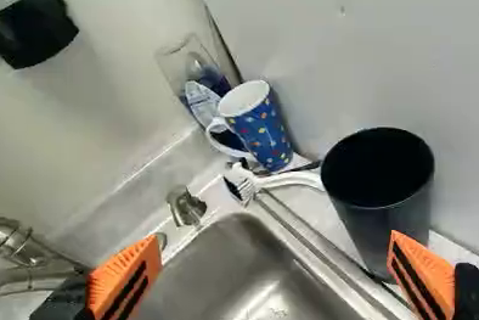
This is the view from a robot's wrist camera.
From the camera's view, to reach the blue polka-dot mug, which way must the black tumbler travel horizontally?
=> left
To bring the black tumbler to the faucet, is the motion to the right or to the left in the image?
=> left
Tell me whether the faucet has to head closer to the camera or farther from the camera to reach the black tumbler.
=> closer
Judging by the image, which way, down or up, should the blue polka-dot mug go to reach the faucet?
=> down
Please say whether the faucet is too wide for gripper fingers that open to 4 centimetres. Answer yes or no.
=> yes
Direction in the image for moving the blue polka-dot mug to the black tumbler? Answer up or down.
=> down
